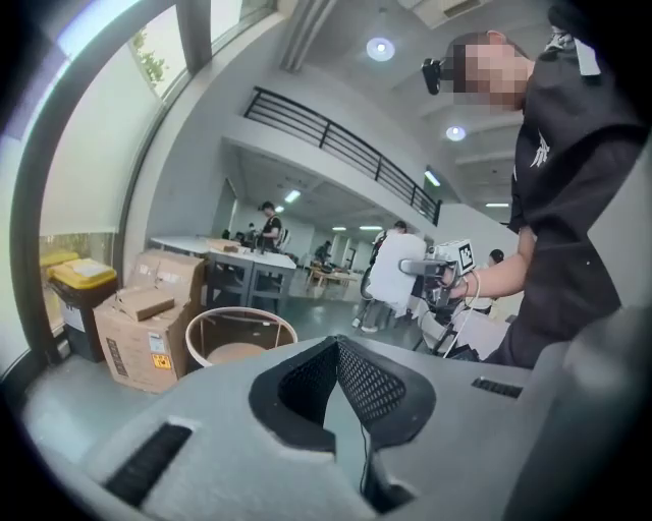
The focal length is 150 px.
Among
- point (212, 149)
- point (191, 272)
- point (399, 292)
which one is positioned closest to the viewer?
point (399, 292)

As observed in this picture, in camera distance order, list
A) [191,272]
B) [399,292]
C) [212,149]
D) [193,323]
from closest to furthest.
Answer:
[399,292]
[193,323]
[191,272]
[212,149]

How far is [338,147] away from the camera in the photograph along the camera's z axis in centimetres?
299.3

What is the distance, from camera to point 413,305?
255.7 cm

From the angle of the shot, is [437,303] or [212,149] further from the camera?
[212,149]

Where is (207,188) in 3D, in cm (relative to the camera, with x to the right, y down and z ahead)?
(-208.9, -119.4, 205.7)

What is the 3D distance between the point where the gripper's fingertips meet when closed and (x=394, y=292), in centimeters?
21.0

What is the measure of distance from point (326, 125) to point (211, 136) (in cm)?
236.2

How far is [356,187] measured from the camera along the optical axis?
10.538ft

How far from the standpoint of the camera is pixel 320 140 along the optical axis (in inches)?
108.75

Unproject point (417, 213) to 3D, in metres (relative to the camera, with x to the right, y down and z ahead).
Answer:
(2.762, -1.445, 4.364)

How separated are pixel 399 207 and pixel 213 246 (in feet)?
14.108

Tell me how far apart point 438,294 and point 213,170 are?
3.240 meters

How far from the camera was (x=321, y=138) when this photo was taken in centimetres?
277.3

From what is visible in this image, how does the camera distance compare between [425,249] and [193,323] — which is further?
[193,323]

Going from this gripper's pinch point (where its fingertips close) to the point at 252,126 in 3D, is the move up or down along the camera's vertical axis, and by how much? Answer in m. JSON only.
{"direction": "up", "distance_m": 2.339}

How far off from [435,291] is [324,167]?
123.97 inches

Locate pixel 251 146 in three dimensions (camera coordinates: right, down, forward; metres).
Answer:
(-1.369, -1.962, 2.126)

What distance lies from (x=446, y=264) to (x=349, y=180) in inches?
130.21

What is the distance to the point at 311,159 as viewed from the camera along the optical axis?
8.628ft

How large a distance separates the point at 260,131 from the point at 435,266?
10.509 ft

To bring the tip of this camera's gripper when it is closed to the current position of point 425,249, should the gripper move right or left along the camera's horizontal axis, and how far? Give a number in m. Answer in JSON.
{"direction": "right", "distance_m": 0.194}

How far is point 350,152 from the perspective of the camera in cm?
313.2

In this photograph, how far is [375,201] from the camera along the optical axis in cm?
353.8

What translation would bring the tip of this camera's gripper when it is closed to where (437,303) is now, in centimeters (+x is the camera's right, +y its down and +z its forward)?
(23.1, 4.7, 18.2)

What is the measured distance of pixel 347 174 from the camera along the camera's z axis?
9.991 ft

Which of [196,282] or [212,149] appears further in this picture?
[212,149]
